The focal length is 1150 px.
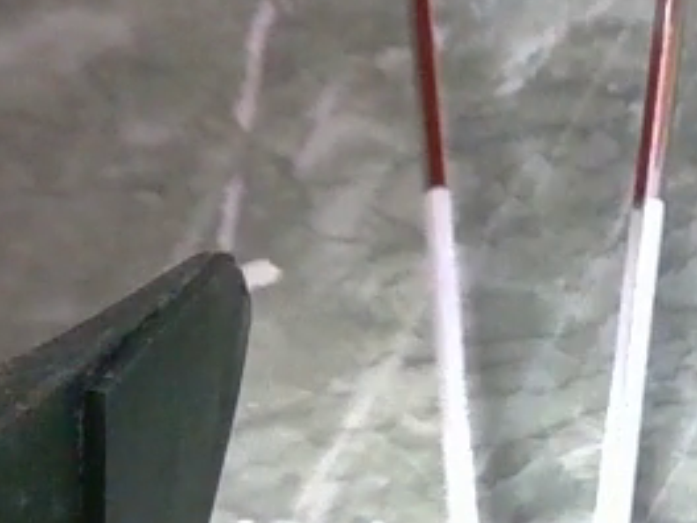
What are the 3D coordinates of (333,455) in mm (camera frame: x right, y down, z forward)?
(-2, 41, 254)

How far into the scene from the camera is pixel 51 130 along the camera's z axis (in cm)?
28.1

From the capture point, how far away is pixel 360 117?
26.1 centimetres

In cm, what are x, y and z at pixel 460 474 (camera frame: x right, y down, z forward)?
(2.4, 4.4, 24.6)

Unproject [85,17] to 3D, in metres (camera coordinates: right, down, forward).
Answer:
(-0.062, -0.059, 0.282)

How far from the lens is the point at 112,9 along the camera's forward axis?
281 millimetres

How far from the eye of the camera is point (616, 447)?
0.238 meters

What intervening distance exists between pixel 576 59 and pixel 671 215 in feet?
0.134

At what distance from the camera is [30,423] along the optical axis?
3.86 inches

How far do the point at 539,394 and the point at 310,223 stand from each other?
64mm

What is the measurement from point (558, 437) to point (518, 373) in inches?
0.61

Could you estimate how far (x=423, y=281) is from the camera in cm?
25.3

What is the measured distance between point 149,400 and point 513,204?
0.468ft

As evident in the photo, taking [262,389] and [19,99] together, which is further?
[19,99]

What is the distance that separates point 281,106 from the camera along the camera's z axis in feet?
0.874

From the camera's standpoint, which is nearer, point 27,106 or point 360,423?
point 360,423

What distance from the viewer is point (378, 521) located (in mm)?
250

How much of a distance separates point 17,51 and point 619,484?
0.173 metres

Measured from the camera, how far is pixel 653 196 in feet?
0.788

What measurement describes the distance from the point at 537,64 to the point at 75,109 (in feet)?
0.360
